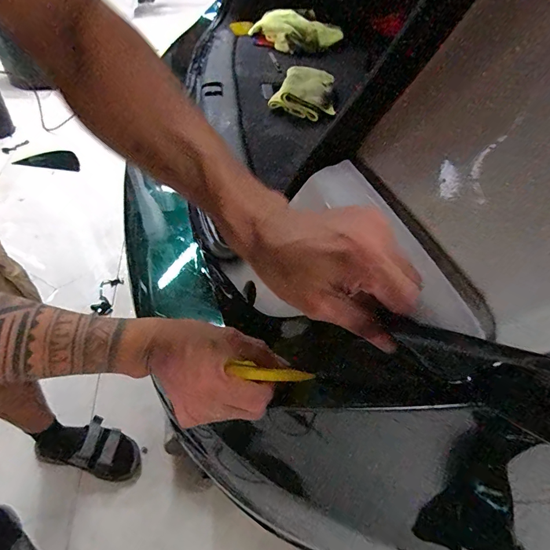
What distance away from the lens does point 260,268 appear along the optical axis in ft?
0.763

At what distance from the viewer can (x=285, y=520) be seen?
0.441 m

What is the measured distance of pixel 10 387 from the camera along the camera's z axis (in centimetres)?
71.3

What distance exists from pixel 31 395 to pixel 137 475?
1.055 ft

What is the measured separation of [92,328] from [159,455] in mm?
762

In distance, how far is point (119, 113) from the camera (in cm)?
25.4

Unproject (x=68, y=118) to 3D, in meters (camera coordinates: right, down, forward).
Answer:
(-1.134, -0.856, 2.015)

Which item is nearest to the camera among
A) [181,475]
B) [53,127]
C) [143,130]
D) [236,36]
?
[143,130]

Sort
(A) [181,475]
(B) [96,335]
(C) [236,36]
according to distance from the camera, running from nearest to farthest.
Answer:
(B) [96,335] → (A) [181,475] → (C) [236,36]

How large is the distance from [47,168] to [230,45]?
116.3cm

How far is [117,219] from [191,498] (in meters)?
1.359

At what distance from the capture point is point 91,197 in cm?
180.8

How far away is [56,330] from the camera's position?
0.278 metres

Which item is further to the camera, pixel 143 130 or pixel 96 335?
pixel 96 335

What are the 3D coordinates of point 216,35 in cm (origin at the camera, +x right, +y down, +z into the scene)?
(-17.5, -71.2, 109.7)

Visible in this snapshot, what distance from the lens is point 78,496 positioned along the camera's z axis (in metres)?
0.851

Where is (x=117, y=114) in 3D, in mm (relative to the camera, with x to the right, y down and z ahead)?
(-108, -111, 254)

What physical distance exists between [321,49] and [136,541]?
1.291 m

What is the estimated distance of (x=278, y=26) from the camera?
1.030m

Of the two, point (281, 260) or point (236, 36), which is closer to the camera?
point (281, 260)

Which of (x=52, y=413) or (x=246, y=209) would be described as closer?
(x=246, y=209)

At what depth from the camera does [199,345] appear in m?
0.290

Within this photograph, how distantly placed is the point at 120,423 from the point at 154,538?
0.264 meters
